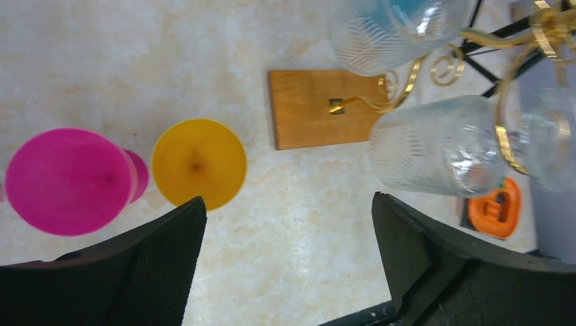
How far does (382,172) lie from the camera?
232mm

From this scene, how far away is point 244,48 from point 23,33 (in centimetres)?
26.8

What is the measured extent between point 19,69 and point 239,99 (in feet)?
0.866

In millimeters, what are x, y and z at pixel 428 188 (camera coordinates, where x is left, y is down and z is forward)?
(-96, 18, 207)

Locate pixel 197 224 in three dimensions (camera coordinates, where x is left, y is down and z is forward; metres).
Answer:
(0.043, 0.028, 0.133)

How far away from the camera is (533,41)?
202 mm

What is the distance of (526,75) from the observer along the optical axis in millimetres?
700

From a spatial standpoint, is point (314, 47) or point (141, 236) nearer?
point (141, 236)

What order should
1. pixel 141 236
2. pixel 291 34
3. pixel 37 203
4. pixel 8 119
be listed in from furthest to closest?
1. pixel 291 34
2. pixel 8 119
3. pixel 37 203
4. pixel 141 236

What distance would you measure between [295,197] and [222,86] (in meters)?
0.203

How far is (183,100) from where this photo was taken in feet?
1.349

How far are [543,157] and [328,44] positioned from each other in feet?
1.339

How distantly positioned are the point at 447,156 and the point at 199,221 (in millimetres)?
147

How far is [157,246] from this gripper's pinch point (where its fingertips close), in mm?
71

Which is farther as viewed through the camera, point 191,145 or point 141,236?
point 191,145

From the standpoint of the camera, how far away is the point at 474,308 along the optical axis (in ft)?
0.220

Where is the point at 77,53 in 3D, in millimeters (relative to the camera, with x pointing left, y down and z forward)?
(273, -138, 368)

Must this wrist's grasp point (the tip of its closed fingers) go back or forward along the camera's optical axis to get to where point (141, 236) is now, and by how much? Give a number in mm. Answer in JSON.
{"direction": "back", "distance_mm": 57}

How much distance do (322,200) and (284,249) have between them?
0.322ft

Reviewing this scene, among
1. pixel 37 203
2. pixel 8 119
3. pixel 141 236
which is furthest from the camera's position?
pixel 8 119

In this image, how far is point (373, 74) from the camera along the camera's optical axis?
0.233 m

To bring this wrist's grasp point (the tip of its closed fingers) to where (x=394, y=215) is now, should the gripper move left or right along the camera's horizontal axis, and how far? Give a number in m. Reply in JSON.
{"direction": "right", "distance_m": 0.041}

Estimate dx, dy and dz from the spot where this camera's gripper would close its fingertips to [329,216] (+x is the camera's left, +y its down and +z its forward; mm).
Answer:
(-61, 69, 336)

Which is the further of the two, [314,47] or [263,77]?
[314,47]

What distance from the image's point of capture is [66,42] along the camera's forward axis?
1.195ft

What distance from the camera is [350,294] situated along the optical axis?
494mm

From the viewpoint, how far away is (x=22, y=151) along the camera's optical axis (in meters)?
0.216
